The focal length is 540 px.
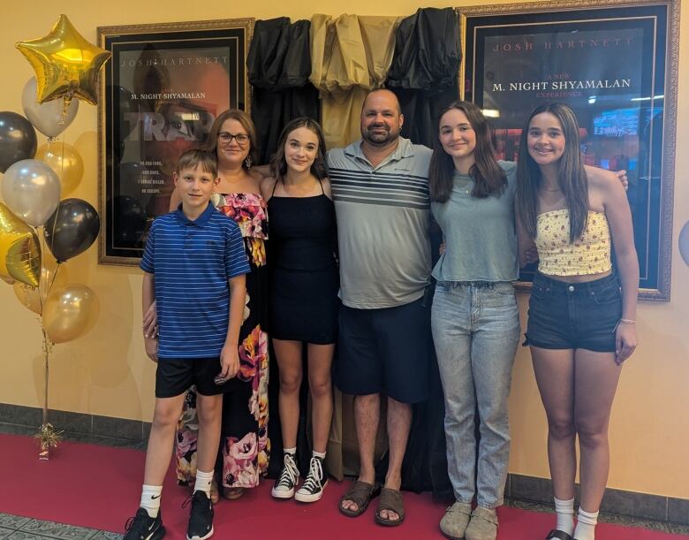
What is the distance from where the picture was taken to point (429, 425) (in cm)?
253

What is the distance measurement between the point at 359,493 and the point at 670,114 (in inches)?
82.1

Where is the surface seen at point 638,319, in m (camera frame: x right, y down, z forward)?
(1.28, 0.22, 2.37)

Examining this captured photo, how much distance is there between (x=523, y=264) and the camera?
2.21m

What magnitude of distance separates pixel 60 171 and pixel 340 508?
2.11 meters

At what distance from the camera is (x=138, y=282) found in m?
2.97

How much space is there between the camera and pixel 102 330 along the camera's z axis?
304cm

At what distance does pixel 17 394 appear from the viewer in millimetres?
3184

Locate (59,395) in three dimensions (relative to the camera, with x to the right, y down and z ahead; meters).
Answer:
(-1.64, 0.72, 3.13)

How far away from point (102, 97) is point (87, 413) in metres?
1.76

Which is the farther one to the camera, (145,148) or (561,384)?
(145,148)

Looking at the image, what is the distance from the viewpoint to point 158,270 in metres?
2.11

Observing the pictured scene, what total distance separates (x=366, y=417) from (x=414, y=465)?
0.35m

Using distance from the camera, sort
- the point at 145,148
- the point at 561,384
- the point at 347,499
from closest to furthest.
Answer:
1. the point at 561,384
2. the point at 347,499
3. the point at 145,148

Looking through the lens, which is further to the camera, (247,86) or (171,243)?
(247,86)

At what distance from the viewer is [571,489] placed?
2100 millimetres

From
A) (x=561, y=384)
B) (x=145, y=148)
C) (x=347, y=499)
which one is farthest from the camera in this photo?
(x=145, y=148)

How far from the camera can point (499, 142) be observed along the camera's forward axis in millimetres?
2453

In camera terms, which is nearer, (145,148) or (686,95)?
(686,95)

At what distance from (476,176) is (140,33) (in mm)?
1960

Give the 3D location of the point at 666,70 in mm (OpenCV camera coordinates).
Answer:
(1347, -835, 2268)

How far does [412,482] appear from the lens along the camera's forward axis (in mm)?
2535

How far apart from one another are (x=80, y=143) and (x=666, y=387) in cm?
317
